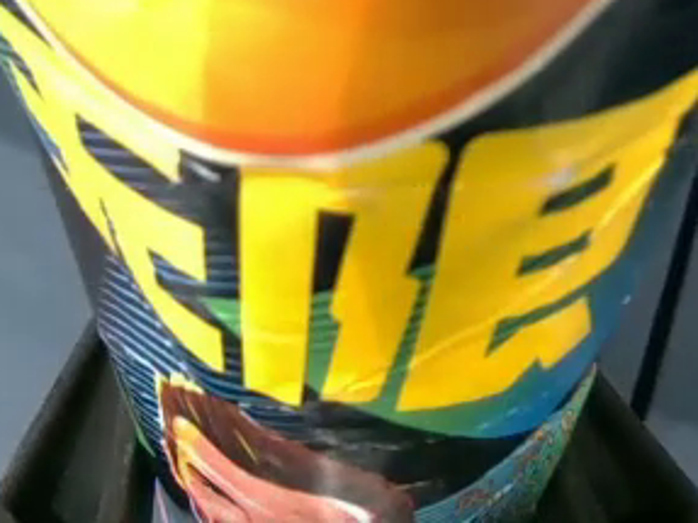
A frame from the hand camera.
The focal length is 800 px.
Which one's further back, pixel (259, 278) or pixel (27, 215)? Pixel (27, 215)
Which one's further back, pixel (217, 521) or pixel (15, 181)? Pixel (15, 181)
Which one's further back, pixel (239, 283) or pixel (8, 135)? Pixel (8, 135)
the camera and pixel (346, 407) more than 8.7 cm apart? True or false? False
